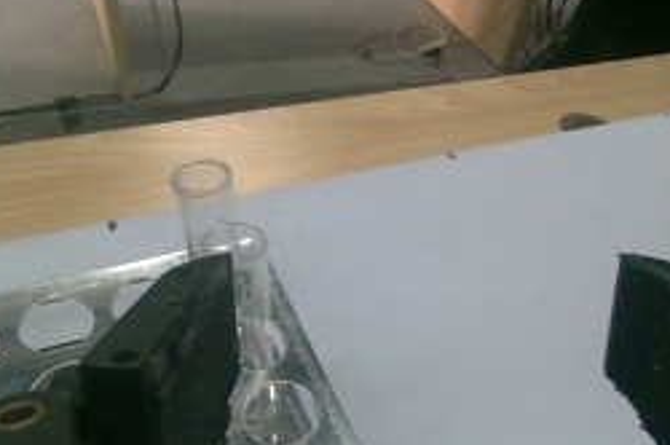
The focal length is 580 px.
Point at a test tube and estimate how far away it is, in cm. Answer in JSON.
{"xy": [199, 178], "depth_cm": 14.9}
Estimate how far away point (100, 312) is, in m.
0.163
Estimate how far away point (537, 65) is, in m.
1.489
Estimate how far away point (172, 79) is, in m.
1.579
